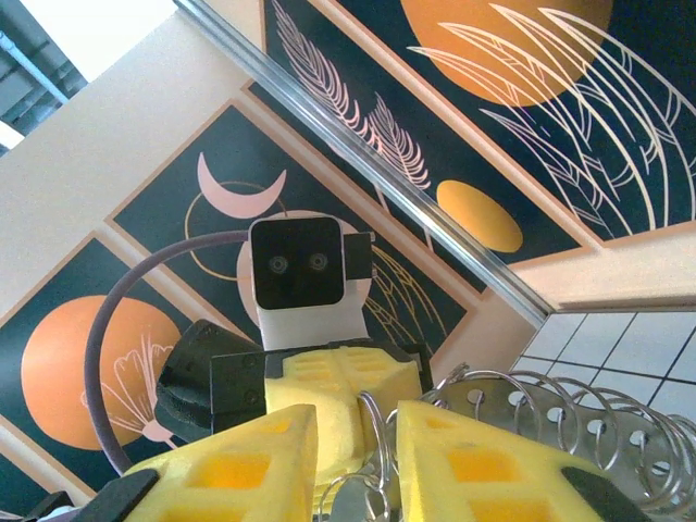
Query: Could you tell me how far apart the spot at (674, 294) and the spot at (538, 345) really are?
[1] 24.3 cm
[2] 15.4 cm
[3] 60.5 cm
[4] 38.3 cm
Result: 1
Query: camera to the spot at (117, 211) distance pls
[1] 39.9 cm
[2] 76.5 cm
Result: 2
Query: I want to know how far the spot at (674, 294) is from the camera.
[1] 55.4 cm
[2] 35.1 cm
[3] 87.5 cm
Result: 1
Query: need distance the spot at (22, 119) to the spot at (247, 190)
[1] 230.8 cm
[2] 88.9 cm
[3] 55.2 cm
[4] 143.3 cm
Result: 1
